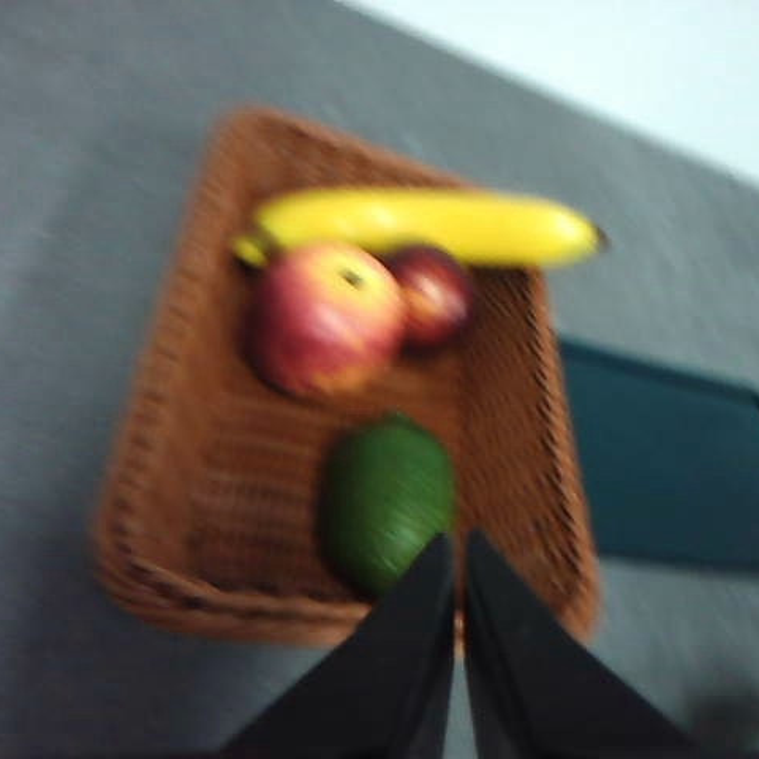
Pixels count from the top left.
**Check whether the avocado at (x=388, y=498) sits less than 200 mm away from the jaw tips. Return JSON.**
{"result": true}

